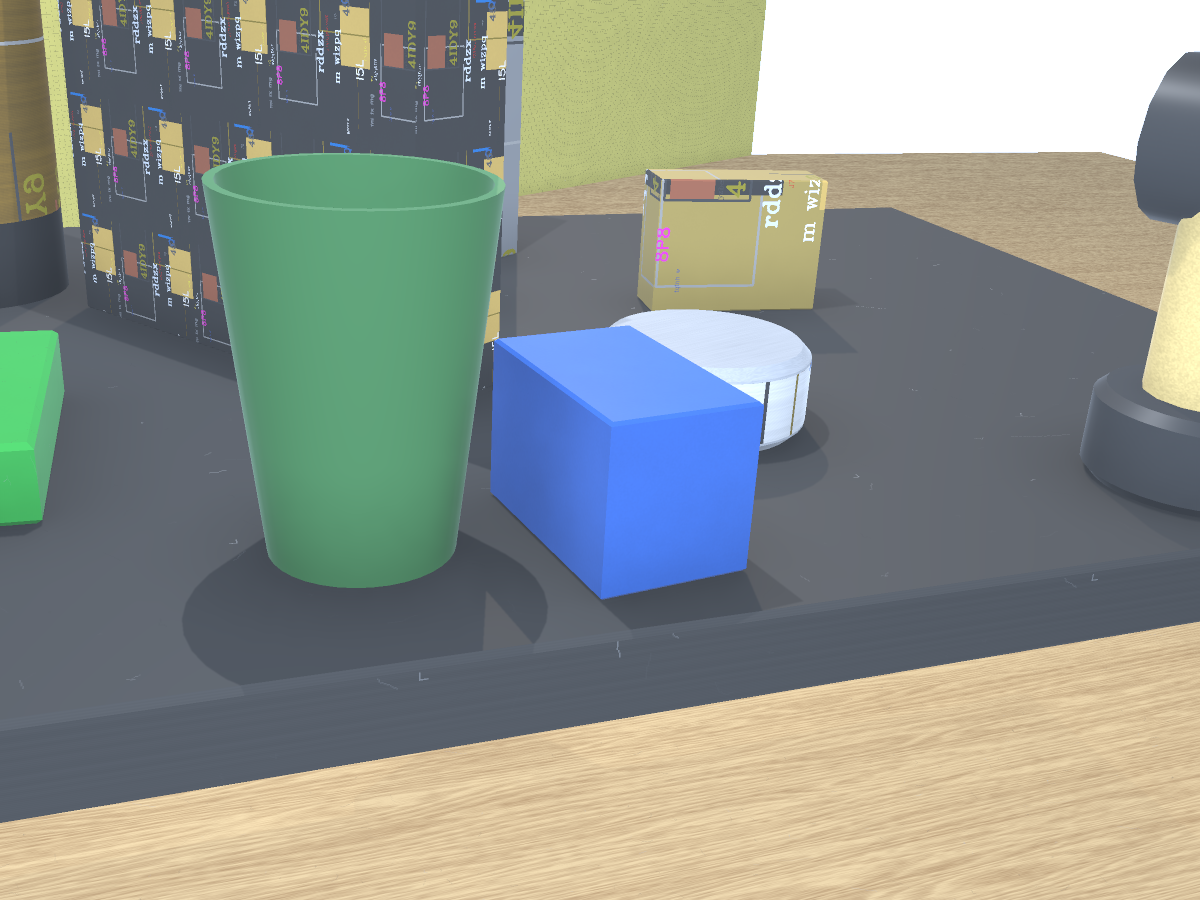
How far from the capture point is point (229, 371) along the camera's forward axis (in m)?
0.549

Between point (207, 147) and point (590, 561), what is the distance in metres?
0.275

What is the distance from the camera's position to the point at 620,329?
0.443 m

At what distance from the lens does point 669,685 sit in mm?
378

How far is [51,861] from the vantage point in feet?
4.321

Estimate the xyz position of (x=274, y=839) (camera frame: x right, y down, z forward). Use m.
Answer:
(-0.345, 0.413, 1.367)

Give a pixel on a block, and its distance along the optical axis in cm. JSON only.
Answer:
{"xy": [624, 457], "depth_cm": 36.6}

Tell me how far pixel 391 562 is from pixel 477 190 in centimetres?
11.4

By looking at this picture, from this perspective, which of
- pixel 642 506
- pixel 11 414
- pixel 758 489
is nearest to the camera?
pixel 642 506

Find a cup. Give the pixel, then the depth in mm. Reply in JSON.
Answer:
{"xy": [356, 350], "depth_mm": 345}

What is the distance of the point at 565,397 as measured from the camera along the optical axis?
384 millimetres

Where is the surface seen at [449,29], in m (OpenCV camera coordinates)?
(-0.055, -0.154, 0.471)

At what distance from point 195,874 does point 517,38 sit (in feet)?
3.152

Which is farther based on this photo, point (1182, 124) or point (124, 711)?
point (1182, 124)

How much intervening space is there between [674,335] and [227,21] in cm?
21.6

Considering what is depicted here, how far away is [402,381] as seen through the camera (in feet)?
1.160

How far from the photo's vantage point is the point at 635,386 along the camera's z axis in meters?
0.390

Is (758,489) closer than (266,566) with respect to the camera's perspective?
No

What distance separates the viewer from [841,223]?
89.9 cm
